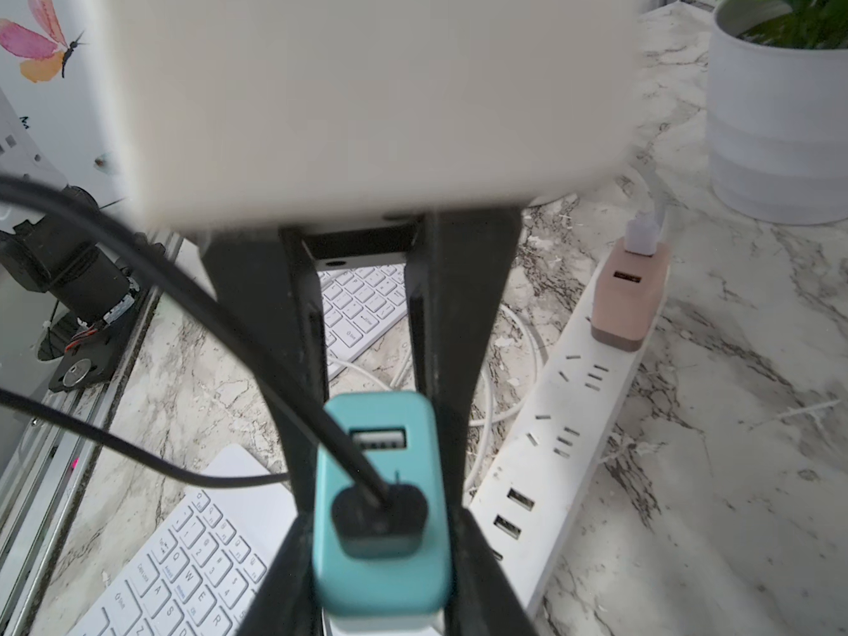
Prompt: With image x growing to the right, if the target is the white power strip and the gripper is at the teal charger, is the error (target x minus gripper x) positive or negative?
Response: positive

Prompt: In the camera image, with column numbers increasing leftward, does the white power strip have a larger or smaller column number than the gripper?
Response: smaller

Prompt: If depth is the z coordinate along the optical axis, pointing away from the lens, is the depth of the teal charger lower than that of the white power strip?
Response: yes

